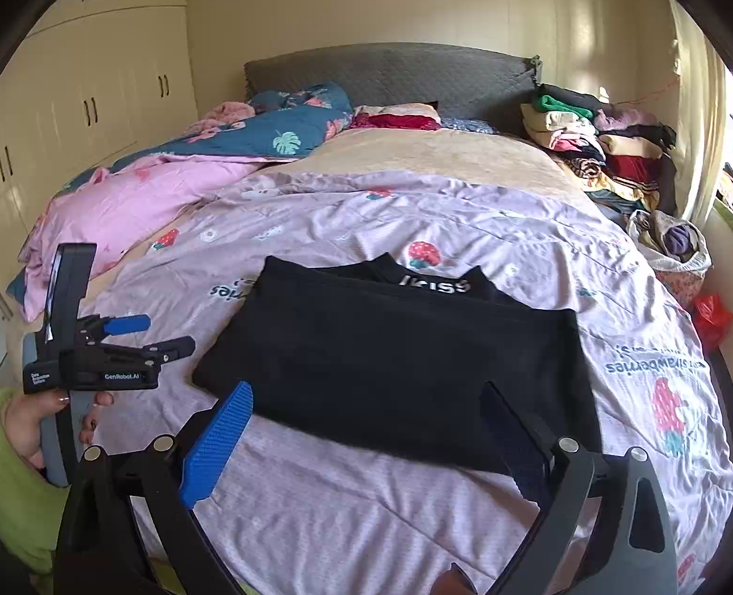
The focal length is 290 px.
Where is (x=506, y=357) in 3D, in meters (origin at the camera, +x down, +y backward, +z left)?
(0.064, -0.281, -0.150)

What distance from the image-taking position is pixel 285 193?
0.663 meters

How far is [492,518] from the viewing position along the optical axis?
175mm

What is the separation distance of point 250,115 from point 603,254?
1507mm

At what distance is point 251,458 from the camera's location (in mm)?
225

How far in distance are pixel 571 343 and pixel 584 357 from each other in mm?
26

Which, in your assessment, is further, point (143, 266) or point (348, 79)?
point (348, 79)

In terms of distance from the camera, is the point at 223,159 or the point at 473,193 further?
the point at 223,159

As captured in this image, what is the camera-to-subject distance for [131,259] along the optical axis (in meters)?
0.553

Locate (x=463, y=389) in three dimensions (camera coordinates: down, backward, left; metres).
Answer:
(0.086, -0.252, -0.091)

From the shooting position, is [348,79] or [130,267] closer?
[130,267]

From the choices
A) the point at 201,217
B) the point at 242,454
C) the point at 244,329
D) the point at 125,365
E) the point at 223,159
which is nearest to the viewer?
the point at 125,365

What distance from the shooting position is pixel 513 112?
1.479 metres

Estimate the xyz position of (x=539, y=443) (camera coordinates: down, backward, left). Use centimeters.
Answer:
(4.3, -6.7, -5.2)

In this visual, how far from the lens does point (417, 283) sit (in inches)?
15.12

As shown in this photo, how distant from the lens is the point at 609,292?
37.5cm

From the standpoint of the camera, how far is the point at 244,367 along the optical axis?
280 millimetres

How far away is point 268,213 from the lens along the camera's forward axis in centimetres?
60.3

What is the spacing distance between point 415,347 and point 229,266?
0.347m

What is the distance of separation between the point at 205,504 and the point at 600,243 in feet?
2.678

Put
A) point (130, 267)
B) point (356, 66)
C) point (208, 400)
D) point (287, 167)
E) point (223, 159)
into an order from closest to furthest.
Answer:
point (208, 400) → point (130, 267) → point (223, 159) → point (287, 167) → point (356, 66)

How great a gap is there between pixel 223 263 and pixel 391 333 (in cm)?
33.3

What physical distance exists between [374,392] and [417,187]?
1.779 feet
